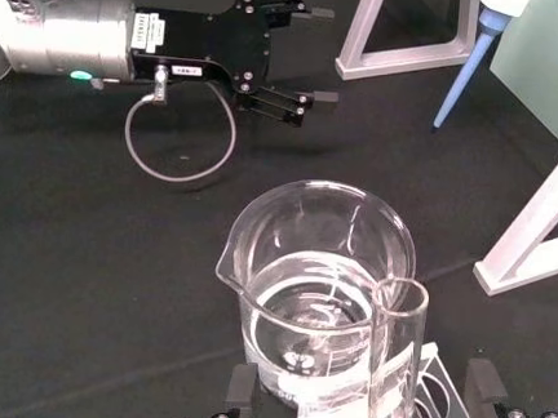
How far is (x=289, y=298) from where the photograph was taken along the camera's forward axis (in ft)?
1.111

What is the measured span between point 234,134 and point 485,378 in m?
0.317

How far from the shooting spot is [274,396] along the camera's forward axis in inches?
12.47

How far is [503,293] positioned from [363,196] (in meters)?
0.175

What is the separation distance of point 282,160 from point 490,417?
0.336 m

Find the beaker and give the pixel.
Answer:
(314, 284)

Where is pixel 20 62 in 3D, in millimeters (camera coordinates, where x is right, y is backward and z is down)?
(-174, -360, -99)

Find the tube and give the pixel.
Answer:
(393, 361)

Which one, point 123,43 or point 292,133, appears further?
point 292,133

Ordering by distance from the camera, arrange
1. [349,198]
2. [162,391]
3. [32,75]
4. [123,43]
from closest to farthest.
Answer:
[349,198] < [162,391] < [123,43] < [32,75]

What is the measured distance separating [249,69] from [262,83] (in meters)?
0.013

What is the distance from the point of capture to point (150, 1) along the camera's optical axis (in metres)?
0.633

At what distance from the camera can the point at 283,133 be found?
481 mm

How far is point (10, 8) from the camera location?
0.331 metres

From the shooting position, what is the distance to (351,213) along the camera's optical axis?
0.286 metres

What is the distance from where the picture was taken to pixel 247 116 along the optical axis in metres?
0.493

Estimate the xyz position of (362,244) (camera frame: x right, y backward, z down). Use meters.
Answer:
(0.050, -0.298, 0.021)

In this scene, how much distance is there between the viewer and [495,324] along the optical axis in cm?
35.8

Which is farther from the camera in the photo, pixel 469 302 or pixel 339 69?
pixel 339 69
